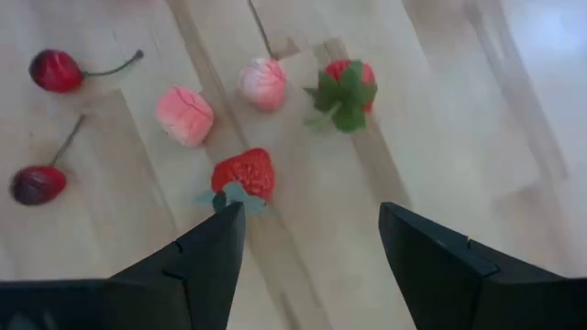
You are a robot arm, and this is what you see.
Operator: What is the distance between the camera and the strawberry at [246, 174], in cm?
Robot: Its depth is about 15.0 centimetres.
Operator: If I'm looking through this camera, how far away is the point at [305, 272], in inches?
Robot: Somewhere near 6.8 inches.
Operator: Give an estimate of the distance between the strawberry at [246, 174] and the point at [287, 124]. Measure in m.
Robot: Around 0.043 metres.
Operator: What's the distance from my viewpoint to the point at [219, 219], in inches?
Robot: Approximately 3.5 inches.
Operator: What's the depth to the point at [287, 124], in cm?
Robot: Roughly 17.5 centimetres from the viewpoint.
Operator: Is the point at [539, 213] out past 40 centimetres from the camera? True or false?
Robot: false
